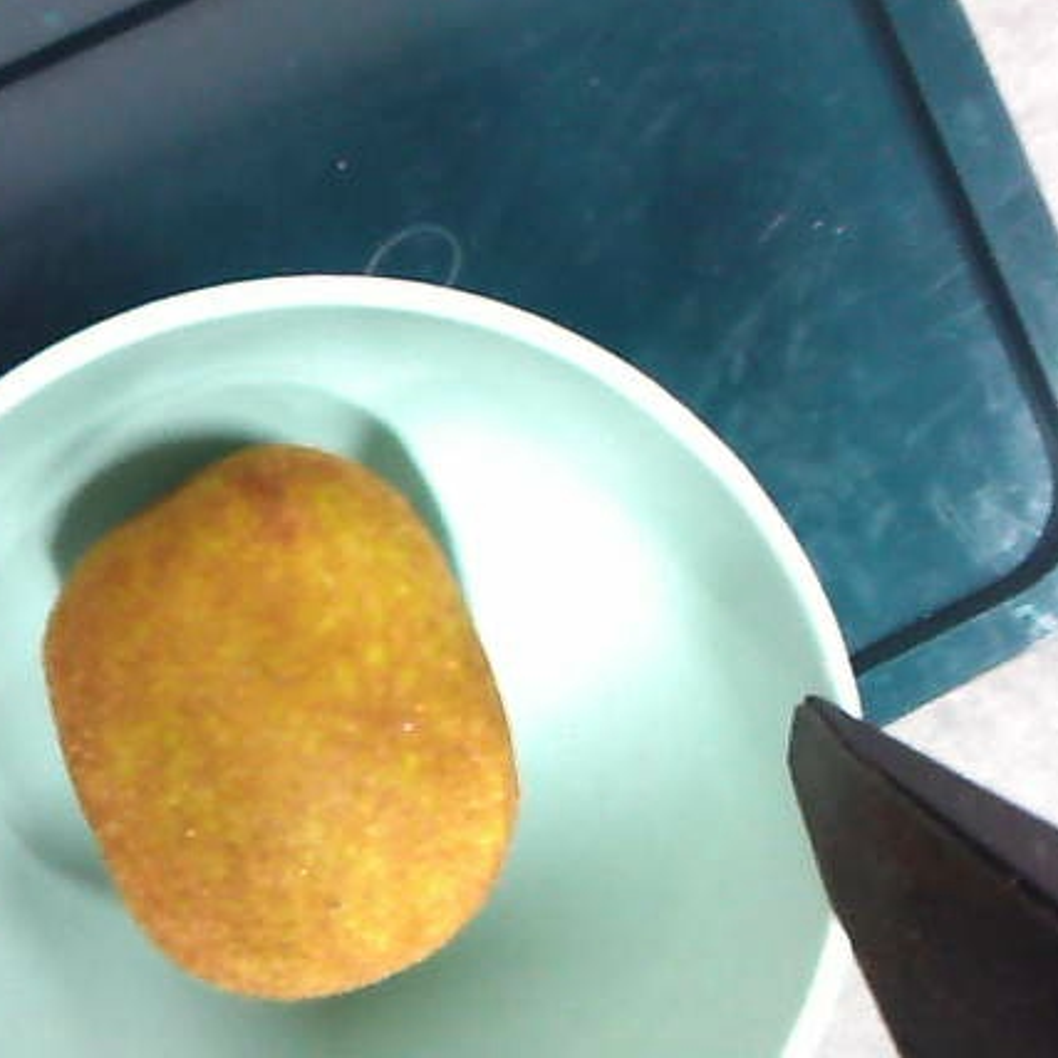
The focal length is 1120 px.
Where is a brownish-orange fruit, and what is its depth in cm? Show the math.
Position in the image: (281, 717)
Edge pixels: (182, 487), (386, 974)
Size in pixels = √((386 − 182)² + (974 − 487)²) = 528 px
Physical size ≈ 6.8 cm
Distance = focal length × physical size / size in pixels = 1120 × 6.8 / 528 = 14.4 cm
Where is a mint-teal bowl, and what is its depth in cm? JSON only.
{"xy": [635, 588], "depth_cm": 16.6}
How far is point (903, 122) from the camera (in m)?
0.19
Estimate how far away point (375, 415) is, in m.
0.17
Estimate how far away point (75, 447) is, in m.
0.16
